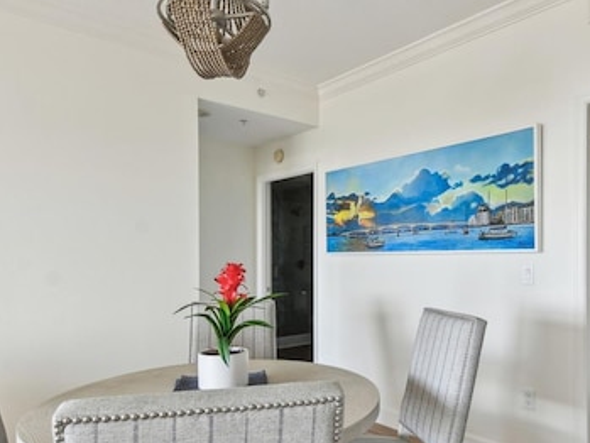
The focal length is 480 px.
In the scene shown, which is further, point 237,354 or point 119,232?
point 119,232

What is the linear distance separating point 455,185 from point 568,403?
1380 millimetres

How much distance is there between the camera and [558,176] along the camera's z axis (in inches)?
96.4

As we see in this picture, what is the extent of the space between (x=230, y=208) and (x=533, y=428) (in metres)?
3.09

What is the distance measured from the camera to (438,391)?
5.60ft

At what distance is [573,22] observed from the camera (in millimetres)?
2444

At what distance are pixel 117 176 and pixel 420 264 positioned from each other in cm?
200

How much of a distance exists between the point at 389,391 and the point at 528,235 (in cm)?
155

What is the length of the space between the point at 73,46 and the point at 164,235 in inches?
47.4

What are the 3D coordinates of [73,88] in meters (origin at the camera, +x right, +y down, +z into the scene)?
(-1.26, -0.76, 2.97)

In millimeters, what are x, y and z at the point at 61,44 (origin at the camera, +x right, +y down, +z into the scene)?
(-1309, -995, 2949)

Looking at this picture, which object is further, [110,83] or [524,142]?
[110,83]

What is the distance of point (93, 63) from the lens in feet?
9.99

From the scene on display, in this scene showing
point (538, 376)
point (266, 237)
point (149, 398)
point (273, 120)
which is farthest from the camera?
point (266, 237)

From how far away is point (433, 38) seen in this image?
3076 millimetres

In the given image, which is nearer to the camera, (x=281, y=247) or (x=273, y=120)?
(x=273, y=120)

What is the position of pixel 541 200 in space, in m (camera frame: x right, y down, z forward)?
(1.34, -0.11, 2.50)

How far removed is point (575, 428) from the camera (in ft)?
7.54

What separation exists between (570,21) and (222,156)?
301 centimetres

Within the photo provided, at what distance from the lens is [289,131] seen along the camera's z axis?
4.22m

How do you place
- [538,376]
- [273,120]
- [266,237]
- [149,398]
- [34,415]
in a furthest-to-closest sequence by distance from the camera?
[266,237], [273,120], [538,376], [34,415], [149,398]

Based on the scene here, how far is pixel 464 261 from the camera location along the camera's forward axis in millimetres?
2899

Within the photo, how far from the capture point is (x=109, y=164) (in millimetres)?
3046
